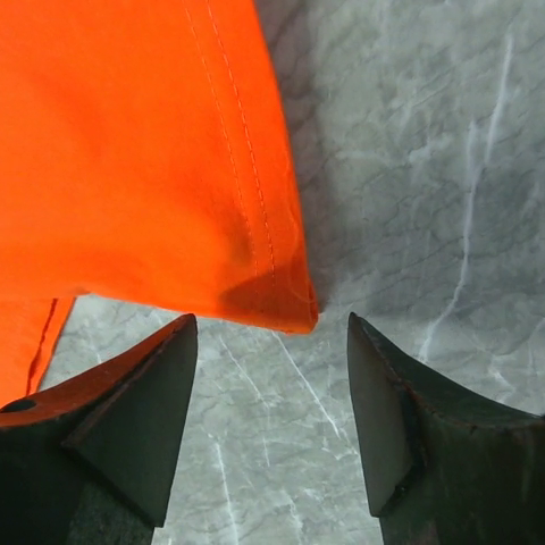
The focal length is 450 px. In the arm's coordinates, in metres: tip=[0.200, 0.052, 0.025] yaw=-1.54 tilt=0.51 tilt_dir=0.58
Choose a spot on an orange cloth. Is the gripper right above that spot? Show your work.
Orange cloth: at (101, 150)
Where the gripper would land: (279, 310)
Error right in the picture ≈ -0.060 m
Error up in the picture ≈ 0.053 m
Picture right, in the arm's axes = (cos(yaw), sin(yaw)) = (cos(-1.54), sin(-1.54)) = (0.031, -1.000)
Picture up, in the arm's axes = (-sin(yaw), cos(yaw)) = (1.000, 0.031)
Move = error right × picture right + error up × picture up = -0.060 × (0.031, -1.000) + 0.053 × (1.000, 0.031) = (0.051, 0.062) m
Goal = tip + move = (0.200, 0.052) + (0.051, 0.062) = (0.251, 0.114) m
Length of the move = √(0.051² + 0.062²) = 0.080 m
Lined up (within 0.02 m)? 0.080 ≥ 0.02, so no
